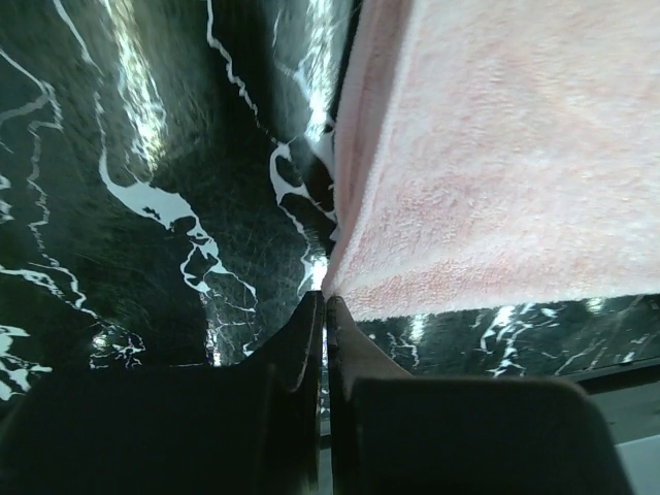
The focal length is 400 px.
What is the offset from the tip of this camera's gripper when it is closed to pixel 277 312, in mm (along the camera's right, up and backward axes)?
(-23, -10, -40)

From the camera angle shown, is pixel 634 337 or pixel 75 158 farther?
pixel 634 337

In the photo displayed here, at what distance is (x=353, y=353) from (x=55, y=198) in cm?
11.4

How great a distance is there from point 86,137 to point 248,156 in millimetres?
49

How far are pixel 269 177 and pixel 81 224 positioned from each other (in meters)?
0.068

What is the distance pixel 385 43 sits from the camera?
120 millimetres

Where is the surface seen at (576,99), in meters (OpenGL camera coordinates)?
(0.088, 0.054, -0.142)

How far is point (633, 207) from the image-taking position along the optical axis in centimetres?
18.0

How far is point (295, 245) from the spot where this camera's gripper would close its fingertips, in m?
0.030

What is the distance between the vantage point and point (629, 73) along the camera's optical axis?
141 mm

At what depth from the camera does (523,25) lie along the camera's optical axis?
12.5 centimetres

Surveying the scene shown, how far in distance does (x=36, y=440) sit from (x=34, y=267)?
145mm

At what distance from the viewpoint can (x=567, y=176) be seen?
162mm

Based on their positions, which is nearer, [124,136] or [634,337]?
[124,136]

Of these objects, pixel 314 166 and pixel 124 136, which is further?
pixel 314 166

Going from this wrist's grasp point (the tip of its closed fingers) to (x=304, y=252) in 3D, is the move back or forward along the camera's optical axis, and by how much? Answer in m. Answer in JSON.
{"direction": "forward", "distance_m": 0.020}

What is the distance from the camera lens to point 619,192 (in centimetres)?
17.3

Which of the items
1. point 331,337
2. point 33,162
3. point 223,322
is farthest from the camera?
point 223,322

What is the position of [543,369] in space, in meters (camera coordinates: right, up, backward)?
(0.152, -0.085, -0.285)

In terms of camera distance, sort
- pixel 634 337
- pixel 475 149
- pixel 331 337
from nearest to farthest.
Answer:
1. pixel 331 337
2. pixel 475 149
3. pixel 634 337

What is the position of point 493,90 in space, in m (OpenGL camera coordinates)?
(0.055, 0.055, -0.135)

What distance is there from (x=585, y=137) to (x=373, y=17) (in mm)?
96

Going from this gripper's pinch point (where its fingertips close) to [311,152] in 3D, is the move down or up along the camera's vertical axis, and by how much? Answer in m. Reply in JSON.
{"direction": "up", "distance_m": 0.054}

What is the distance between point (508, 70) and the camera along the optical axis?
0.435 feet

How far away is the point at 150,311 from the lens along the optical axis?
17.2cm

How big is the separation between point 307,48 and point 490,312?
17.3cm

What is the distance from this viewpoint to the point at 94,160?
12.7cm
